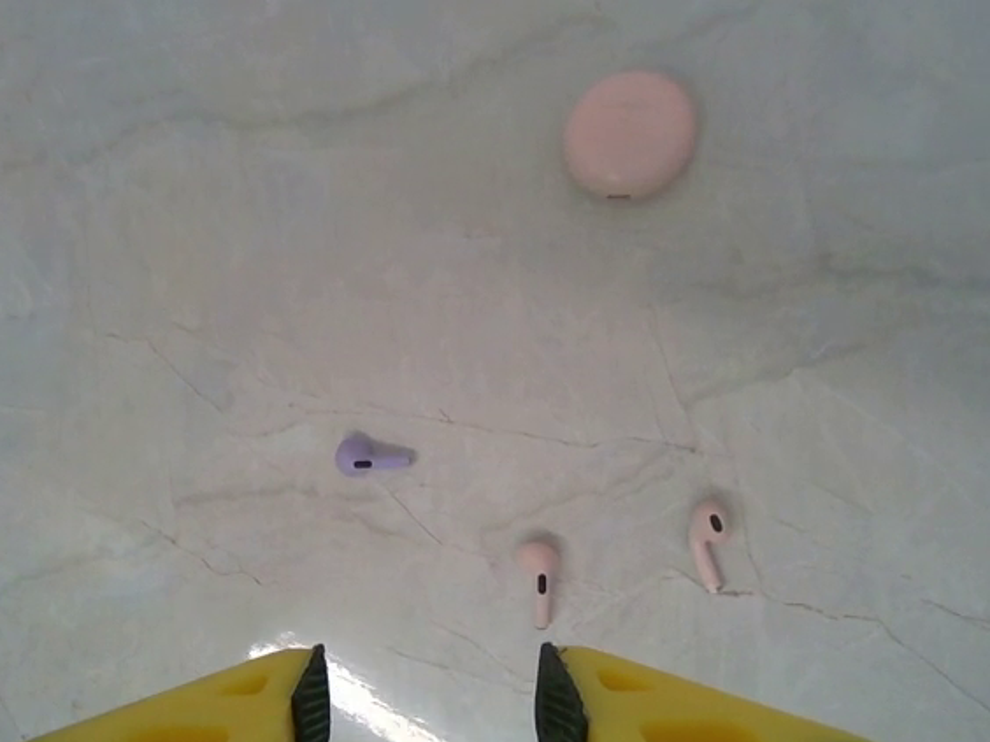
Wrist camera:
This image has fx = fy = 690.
(1) aligned with the loose purple earbud within 40mm? Return a boolean.
Solution: false
(2) How far must the jaws travel forward to reach the level of the loose purple earbud (millimetres)? No need to be exact. Digits only.
Solution: 190
(3) In the tool frame, what's the up-or-down component of the offset to the closed pink case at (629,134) from the tool axis (millimetres)? No need to be exact.
Solution: up 56
(4) Can you tell how far the closed pink case is from the camera (millimetres)? No need to be exact. Digits only.
Solution: 259
(5) Measure the sideways offset of the closed pink case from the jaws. [millimetres] No need to be exact.
Solution: right 76
